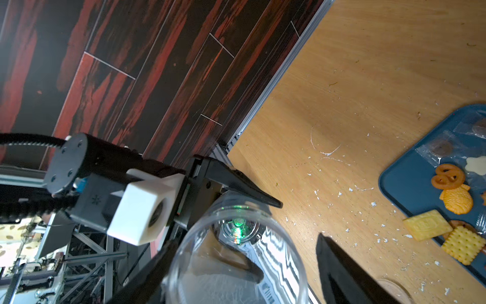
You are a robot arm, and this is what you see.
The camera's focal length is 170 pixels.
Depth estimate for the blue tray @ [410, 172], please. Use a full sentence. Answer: The camera sees the blue tray @ [410, 172] at a depth of 13.5 in.
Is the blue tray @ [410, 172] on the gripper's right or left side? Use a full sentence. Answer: To line up with the blue tray @ [410, 172], the gripper must shift right.
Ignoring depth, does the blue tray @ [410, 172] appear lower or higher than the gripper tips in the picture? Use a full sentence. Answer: In the picture, the blue tray @ [410, 172] appears higher than the gripper tips.
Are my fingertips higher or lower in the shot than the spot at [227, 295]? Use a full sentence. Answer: In the shot, the fingertips appear higher than the spot at [227, 295].
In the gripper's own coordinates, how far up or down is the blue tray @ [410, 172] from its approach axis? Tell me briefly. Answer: Shift 4.0 in down.
